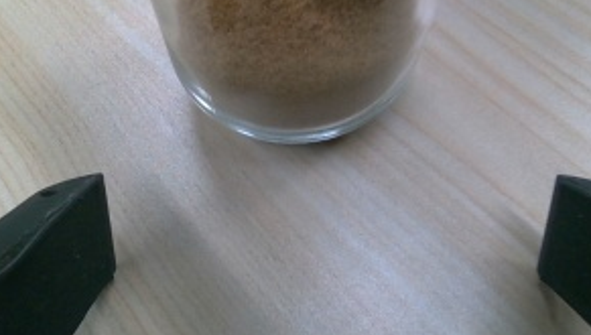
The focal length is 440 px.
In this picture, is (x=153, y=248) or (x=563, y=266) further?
(x=153, y=248)

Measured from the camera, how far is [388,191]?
135mm

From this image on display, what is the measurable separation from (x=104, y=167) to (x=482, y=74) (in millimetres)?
132

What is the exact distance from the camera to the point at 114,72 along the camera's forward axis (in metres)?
0.155

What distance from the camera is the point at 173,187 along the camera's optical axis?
13.5 cm

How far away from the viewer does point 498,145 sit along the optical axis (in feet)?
0.469

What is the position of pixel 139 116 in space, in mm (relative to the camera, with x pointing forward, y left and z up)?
(147, 52, 17)

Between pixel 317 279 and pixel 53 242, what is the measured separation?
0.071 meters

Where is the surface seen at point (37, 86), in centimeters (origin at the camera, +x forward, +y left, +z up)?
(15.2, 9.0, 2.9)

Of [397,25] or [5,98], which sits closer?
[397,25]

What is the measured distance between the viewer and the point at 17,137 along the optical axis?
5.60 inches

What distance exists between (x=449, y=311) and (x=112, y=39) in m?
0.146

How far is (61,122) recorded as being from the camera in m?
0.145

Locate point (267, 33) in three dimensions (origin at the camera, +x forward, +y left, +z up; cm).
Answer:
(10.0, 0.7, 3.1)

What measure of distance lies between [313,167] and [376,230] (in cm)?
2.7

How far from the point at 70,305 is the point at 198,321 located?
45 millimetres

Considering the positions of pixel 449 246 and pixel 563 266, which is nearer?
pixel 563 266

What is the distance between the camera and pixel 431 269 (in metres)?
0.124

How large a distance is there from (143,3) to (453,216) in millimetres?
139

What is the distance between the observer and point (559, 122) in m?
0.147

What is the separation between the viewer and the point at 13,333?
6.3 centimetres
